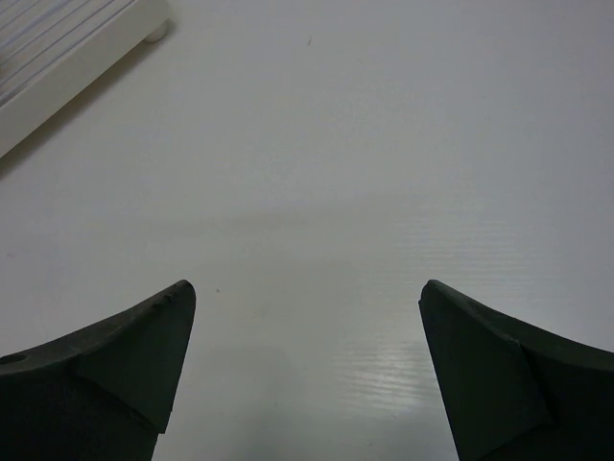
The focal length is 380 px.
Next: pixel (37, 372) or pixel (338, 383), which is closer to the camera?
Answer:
Pixel (37, 372)
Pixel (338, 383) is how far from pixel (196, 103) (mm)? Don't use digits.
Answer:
Two hundred seventy-two millimetres
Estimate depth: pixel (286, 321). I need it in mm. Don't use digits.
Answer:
Two hundred forty millimetres
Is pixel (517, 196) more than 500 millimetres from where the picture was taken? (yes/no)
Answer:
No
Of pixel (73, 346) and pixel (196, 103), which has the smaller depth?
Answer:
Pixel (73, 346)
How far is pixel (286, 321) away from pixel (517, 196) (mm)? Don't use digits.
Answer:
One hundred sixty-nine millimetres
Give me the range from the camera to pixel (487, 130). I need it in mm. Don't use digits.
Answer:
Two hundred sixty-nine millimetres
